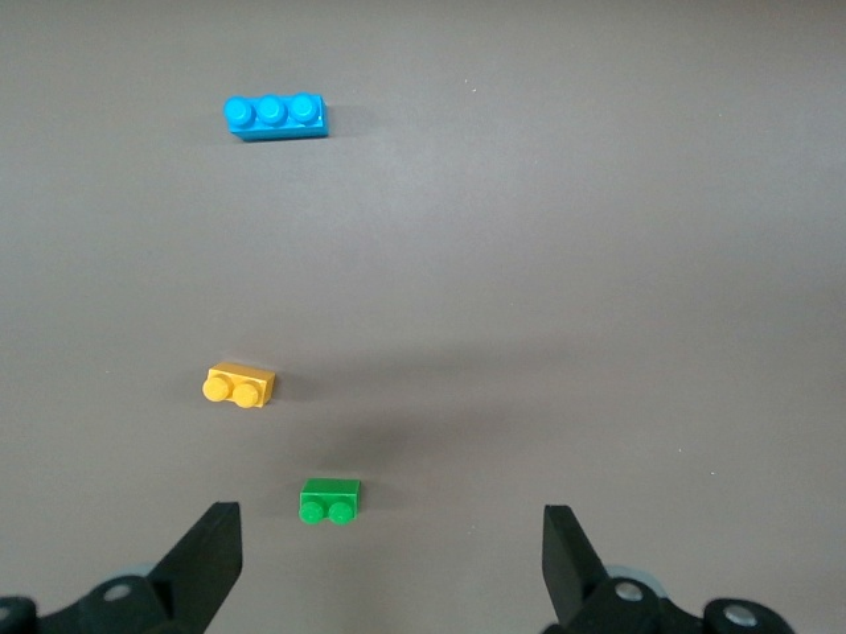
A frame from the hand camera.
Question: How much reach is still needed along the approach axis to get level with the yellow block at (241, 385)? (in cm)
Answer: 37.2 centimeters

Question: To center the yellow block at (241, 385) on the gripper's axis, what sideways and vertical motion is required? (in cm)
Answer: Left by 18.6 centimeters, then down by 3.6 centimeters

